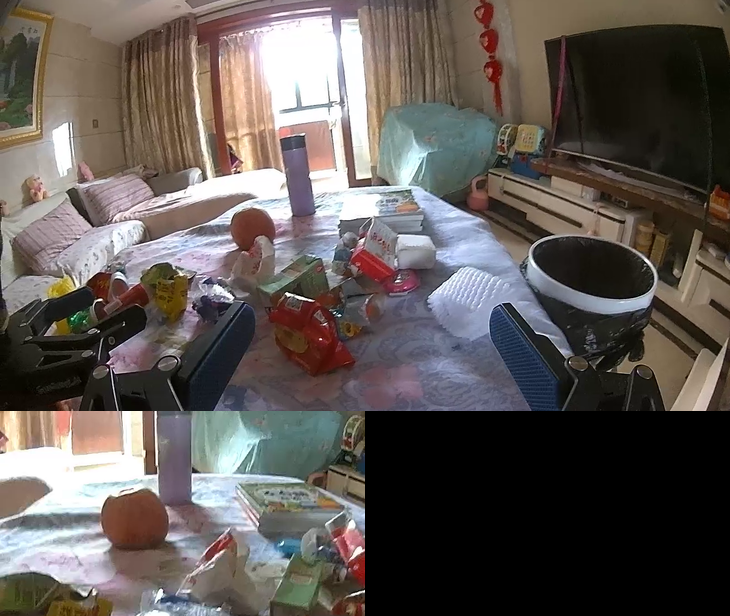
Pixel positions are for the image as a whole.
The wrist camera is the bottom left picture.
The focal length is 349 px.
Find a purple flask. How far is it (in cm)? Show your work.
Position in the image: (173, 451)
Edges: (156, 454), (191, 453)
Size in pixels = √((191 − 156)² + (454 − 453)²) = 35 px
Physical size ≈ 6.2 cm
Distance from the camera = focal length × physical size ÷ size in pixels = 349 × 6.2 ÷ 35 = 61.8 cm
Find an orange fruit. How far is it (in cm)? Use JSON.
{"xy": [134, 526], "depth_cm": 46.6}
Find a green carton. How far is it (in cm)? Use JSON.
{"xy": [298, 605], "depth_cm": 27.9}
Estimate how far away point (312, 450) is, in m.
1.992
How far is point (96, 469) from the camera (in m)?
3.233
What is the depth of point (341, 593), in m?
0.366
